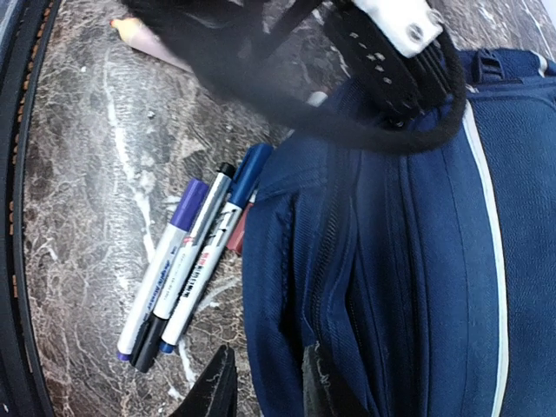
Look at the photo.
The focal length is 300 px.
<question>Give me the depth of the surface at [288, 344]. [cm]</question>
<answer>That's 11.5 cm.</answer>
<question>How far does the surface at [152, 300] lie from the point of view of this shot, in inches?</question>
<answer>Roughly 6.3 in.</answer>
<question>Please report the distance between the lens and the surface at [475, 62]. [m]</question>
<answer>Approximately 0.177 m.</answer>
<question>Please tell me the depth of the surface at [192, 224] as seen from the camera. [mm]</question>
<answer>It's 168 mm away.</answer>
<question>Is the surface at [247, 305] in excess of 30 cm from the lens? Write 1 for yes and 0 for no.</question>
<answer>0</answer>
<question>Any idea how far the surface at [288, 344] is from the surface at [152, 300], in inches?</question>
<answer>About 3.5 in apart.</answer>
